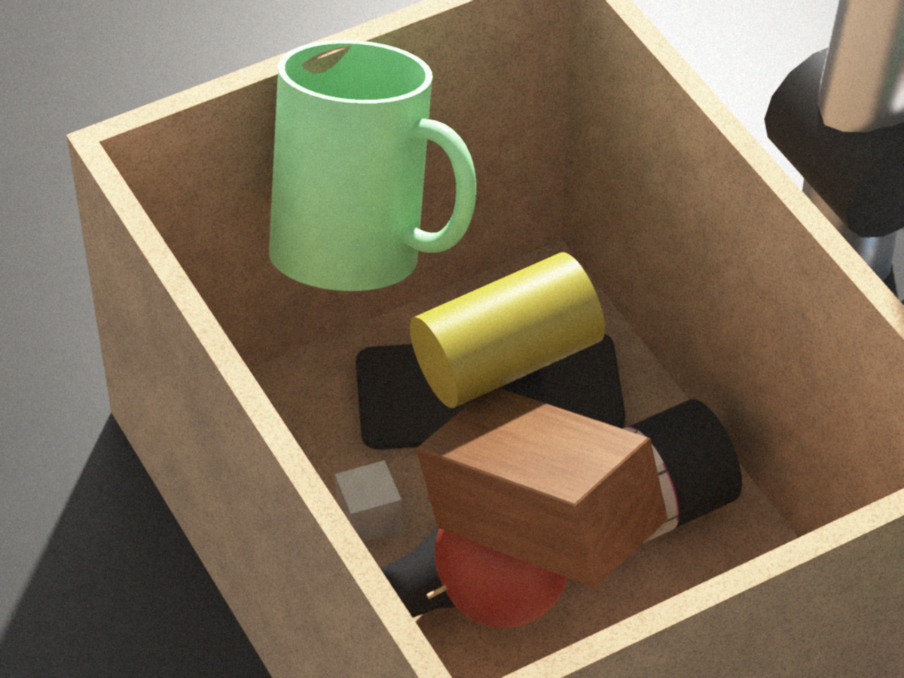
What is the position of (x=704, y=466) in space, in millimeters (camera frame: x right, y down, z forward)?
(133, 67, 1408)

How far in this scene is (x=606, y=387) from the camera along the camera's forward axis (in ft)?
4.92

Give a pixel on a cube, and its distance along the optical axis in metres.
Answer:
(370, 501), 1.423 metres

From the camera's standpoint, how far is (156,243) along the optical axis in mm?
1289

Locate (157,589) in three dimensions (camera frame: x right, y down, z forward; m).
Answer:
(-0.158, 0.134, 1.424)

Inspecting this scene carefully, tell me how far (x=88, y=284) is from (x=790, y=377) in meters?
0.44

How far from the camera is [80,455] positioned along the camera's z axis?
148.4 cm

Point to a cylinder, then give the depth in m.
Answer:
(507,329), 1.282 m

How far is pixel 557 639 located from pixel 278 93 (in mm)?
320

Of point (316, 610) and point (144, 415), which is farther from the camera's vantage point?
point (144, 415)

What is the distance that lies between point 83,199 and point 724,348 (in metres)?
0.35

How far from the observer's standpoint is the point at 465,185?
1332 millimetres

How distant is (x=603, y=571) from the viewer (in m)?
1.25

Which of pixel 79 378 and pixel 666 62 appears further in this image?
pixel 79 378

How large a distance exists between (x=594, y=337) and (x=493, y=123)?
0.706 ft

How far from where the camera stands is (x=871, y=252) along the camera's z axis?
1.49 metres

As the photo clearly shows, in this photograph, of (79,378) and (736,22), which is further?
(736,22)

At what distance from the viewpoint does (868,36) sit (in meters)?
1.37

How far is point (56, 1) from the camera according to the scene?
1.73 m
